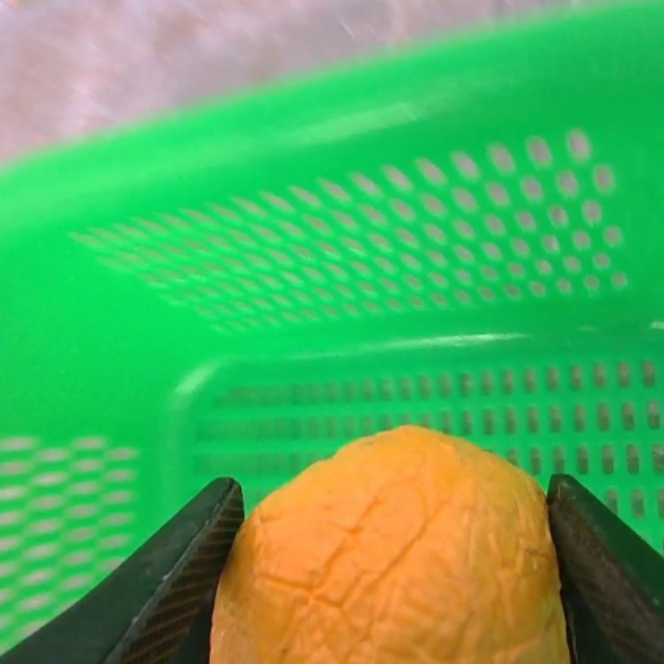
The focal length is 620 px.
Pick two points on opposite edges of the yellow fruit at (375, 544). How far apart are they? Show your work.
Physical size ≈ 4.2 cm
Edges: (234, 544), (552, 544)
Size in the image = 552 - 234 = 318 px
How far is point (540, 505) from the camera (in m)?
0.087
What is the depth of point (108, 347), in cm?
19.5
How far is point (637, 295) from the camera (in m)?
0.166
